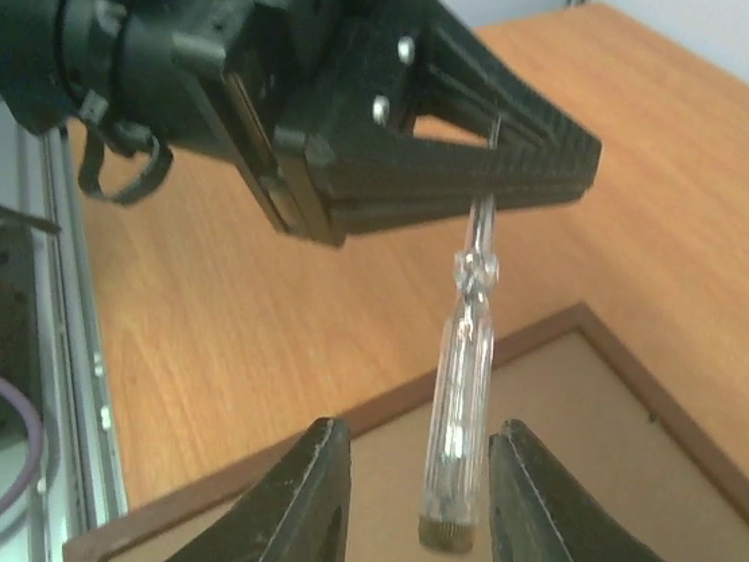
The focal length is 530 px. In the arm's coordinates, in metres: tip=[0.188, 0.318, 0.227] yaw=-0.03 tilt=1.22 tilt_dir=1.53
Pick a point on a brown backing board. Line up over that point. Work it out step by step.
Brown backing board: at (90, 553)
Where the gripper would land: (418, 509)
Gap right in the picture ≈ -0.162 m
Gap up in the picture ≈ 0.034 m, ignoring height (the point only appears below the landing spot because of the viewpoint)
Picture right, in the arm's axes = (cos(yaw), sin(yaw)) = (cos(-0.03), sin(-0.03)) = (1.000, -0.030)
Picture up, in the arm's axes = (-sin(yaw), cos(yaw)) = (0.030, 1.000)
Move = gap right × picture right + gap up × picture up = -0.162 × (1.000, -0.030) + 0.034 × (0.030, 1.000) = (-0.161, 0.039) m
Goal = tip + move = (0.188, 0.318) + (-0.161, 0.039) = (0.027, 0.357) m
Length of the move = √((-0.161)² + 0.039²) = 0.166 m
Lined up before the move (within 0.02 m)? 0.166 ≥ 0.02, so no
